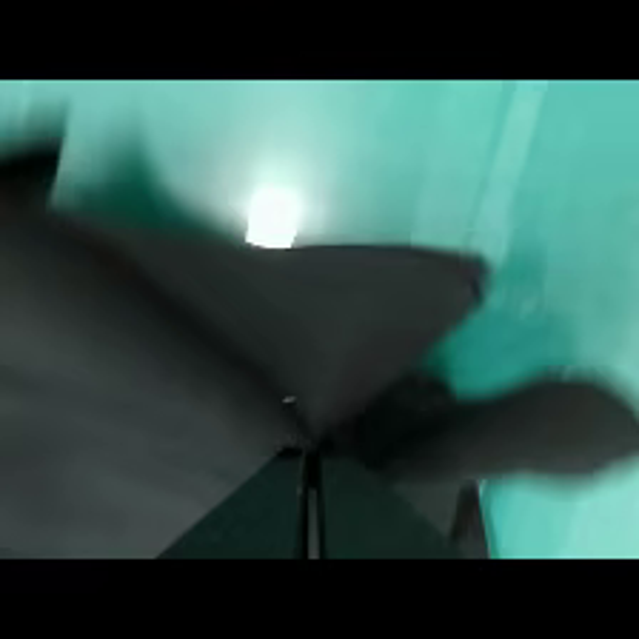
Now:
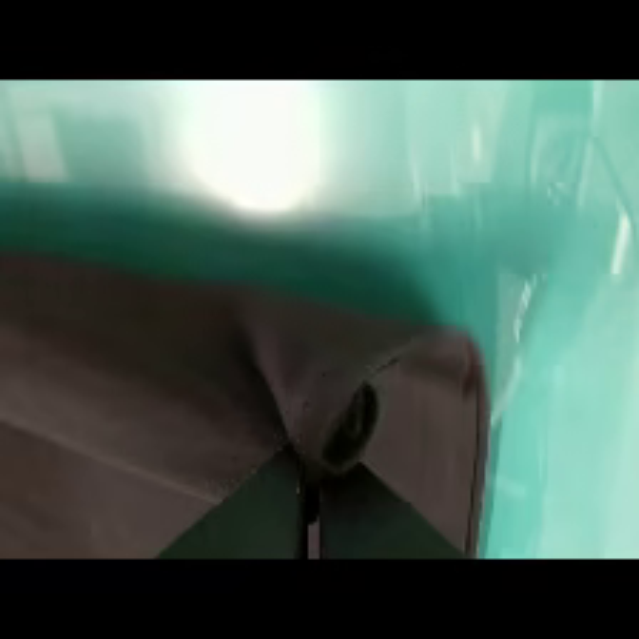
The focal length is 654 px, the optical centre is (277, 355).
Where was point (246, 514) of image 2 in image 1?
on the gripper
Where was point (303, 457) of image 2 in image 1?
on the gripper
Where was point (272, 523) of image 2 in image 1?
on the gripper
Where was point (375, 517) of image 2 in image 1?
on the gripper
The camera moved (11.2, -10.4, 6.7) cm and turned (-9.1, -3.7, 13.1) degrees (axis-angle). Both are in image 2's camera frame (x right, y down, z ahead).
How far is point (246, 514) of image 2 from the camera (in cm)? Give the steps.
In image 1: it moves with the camera, so can't triangulate
Estimated depth: about 11.9 cm
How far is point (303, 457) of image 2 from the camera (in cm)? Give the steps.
In image 1: it moves with the camera, so can't triangulate
Estimated depth: about 14.8 cm
